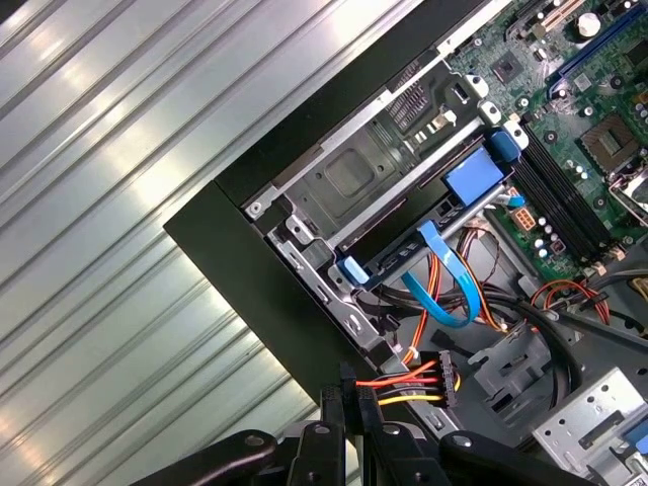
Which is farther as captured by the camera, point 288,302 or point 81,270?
point 81,270

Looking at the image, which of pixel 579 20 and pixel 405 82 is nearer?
pixel 405 82

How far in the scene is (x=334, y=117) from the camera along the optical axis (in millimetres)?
197

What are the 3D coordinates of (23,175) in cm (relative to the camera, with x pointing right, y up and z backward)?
(-28.0, 6.8, -37.0)

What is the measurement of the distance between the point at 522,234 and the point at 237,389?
30.4 centimetres

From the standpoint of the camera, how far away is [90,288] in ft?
1.244

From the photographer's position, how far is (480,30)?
345mm

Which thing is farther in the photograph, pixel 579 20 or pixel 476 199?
pixel 579 20

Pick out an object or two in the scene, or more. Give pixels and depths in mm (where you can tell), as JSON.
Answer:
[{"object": "orange cables", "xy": [420, 370]}, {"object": "disk", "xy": [425, 217], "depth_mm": 221}]

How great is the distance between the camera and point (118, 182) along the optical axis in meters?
0.372

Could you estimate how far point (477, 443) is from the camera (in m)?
0.103

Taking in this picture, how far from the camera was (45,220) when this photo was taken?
1.227 feet

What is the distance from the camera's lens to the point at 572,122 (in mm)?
353

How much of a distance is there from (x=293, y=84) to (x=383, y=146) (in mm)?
100

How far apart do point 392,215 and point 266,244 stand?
71 millimetres

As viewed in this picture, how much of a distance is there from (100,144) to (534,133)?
0.391 m

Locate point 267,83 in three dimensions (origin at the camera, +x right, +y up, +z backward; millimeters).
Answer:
(-52, 151, -366)

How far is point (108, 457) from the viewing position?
38.9cm
